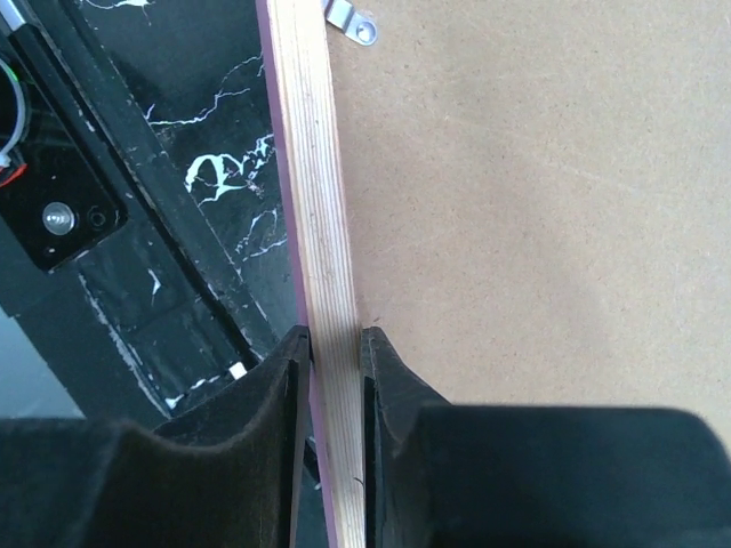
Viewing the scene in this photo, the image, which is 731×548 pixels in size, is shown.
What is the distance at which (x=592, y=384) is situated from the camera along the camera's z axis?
20.0 cm

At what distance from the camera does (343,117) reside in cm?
15.4

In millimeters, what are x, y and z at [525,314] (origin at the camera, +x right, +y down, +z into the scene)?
(61, 15, 188)

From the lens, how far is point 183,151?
291 millimetres

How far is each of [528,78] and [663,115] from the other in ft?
0.20

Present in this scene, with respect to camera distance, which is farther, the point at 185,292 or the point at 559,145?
the point at 185,292

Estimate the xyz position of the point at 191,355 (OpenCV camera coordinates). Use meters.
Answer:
(-0.113, 0.053, 0.318)

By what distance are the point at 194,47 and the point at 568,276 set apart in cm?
23.5

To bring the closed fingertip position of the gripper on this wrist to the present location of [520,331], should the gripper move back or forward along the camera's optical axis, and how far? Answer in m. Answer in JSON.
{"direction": "forward", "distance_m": 0.040}

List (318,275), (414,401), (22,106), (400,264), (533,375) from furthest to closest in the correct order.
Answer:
1. (22,106)
2. (533,375)
3. (400,264)
4. (318,275)
5. (414,401)

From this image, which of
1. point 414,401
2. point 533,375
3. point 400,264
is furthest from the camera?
point 533,375

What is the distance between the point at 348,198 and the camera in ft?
0.53

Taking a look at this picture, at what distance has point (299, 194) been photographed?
0.452ft

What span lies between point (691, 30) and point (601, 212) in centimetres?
7.5

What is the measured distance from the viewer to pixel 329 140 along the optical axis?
0.14 metres

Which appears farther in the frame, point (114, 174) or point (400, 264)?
point (114, 174)

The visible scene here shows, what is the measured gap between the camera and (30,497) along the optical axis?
0.03 metres

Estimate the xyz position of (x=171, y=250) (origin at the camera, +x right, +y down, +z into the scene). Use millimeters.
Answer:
(-121, -15, 309)

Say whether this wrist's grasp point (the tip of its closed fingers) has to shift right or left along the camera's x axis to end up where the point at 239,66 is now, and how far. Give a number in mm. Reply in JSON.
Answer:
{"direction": "left", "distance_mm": 62}

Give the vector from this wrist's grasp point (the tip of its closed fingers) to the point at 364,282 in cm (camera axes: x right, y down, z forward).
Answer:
(0.9, -1.6, 1.9)

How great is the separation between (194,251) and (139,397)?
0.348 ft

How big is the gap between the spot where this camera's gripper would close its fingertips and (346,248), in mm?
27

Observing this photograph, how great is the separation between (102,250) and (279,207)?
12.0 centimetres

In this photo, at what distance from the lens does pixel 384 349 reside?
0.390 ft

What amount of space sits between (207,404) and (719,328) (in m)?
0.22

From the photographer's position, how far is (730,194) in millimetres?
205

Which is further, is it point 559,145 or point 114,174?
point 114,174
